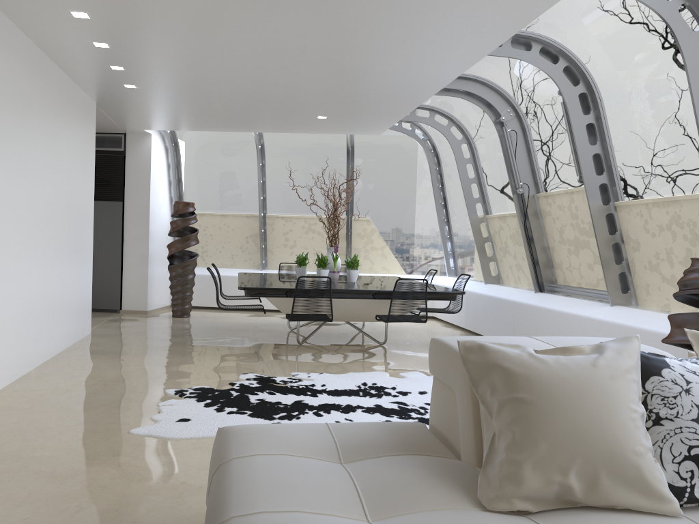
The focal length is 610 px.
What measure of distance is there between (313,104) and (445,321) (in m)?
4.65

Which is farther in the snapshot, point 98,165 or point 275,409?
point 98,165

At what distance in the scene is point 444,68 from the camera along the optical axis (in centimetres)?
562

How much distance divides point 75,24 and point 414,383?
4101mm

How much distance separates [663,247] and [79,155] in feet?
20.2

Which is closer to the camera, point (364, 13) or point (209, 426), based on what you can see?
point (209, 426)

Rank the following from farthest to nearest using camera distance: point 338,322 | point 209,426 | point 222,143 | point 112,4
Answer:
point 222,143
point 338,322
point 112,4
point 209,426

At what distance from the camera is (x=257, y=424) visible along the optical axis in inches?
96.7

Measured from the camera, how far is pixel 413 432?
2.43 meters

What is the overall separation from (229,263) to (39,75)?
5.96m

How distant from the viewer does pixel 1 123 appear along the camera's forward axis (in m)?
4.63

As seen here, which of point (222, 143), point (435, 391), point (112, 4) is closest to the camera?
point (435, 391)

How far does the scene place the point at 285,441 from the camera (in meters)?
2.25

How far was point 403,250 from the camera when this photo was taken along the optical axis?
10.9m

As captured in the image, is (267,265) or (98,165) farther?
(267,265)

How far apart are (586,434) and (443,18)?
3.49 meters

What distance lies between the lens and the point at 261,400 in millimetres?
4672

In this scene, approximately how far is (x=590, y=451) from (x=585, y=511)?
18 cm

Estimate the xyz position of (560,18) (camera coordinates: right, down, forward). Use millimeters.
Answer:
(1815, -2090, 5200)

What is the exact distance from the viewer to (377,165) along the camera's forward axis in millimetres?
10451

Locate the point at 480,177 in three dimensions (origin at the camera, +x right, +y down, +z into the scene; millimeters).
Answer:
(1911, -1226, 8806)

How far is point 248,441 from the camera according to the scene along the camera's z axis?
225 cm

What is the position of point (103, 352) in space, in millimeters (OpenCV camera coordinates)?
(-2617, 962, 6438)
